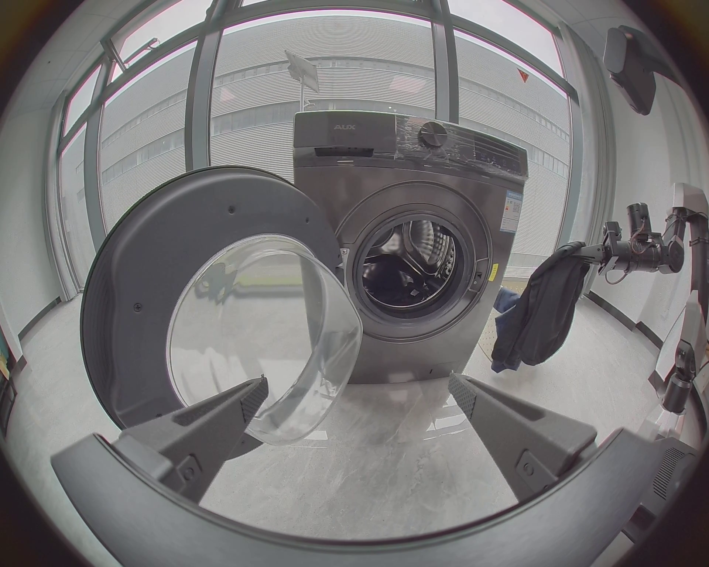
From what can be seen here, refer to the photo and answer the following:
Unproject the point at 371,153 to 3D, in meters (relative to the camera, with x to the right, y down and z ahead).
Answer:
(0.036, -0.261, 0.342)

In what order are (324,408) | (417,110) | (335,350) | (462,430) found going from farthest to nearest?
(417,110) > (462,430) > (335,350) > (324,408)

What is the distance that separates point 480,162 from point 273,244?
46.1cm

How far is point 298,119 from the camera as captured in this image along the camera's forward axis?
0.306m

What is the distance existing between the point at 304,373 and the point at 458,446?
0.543 metres

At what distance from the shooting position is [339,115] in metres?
0.308

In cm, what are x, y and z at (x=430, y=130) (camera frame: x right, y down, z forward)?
(15.6, -31.3, 31.1)

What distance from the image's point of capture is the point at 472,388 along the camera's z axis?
0.248 ft

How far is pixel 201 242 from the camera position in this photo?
14.8 centimetres

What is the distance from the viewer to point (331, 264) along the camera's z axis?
0.376 metres

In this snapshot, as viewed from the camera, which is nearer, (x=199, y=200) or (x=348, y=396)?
(x=199, y=200)

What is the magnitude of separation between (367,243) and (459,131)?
0.335 m

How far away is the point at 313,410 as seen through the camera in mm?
280

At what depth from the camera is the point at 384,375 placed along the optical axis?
0.650m

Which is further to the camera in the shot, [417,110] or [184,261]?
[417,110]

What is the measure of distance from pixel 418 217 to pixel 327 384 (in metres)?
0.397

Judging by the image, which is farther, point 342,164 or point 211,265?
point 342,164

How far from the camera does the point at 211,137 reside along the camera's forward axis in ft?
2.844

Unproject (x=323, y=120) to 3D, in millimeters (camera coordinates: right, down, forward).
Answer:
(-62, -324, 310)

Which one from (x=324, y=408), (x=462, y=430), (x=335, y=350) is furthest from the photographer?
(x=462, y=430)

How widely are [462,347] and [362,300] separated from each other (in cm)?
41.6

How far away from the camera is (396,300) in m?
0.640

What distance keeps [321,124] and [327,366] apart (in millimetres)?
479
